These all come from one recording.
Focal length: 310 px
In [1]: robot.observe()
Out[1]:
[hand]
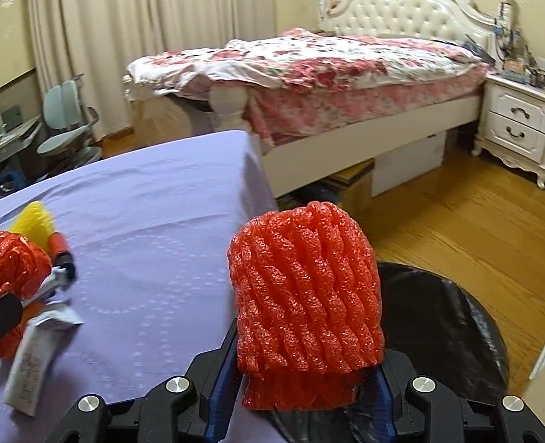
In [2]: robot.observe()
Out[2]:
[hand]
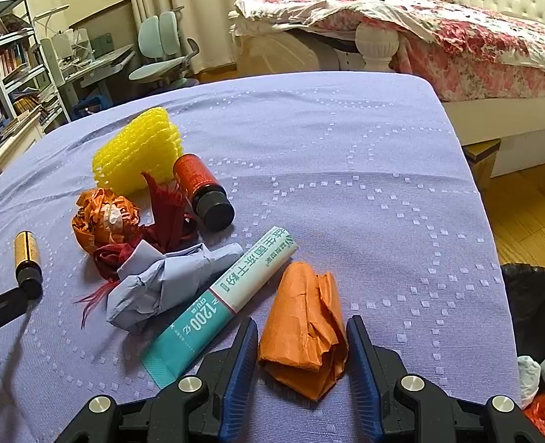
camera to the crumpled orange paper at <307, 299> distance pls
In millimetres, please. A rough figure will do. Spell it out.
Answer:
one hundred fifteen millimetres
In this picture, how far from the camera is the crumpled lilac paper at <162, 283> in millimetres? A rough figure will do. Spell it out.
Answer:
one hundred twenty-seven millimetres
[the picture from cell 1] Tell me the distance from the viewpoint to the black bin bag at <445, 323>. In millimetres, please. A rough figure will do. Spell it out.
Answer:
three hundred thirteen millimetres
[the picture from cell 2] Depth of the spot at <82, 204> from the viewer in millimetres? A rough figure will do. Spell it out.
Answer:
one hundred seventy-eight millimetres
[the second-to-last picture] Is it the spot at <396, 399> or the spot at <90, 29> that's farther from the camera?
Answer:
the spot at <90, 29>
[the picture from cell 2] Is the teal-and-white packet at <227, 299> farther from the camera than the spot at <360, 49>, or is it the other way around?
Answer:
the spot at <360, 49>
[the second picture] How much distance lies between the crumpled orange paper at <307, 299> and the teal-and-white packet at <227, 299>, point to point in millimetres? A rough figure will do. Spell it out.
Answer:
thirty-six millimetres
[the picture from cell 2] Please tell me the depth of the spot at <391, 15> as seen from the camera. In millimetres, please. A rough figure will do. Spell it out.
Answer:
four hundred seventy millimetres
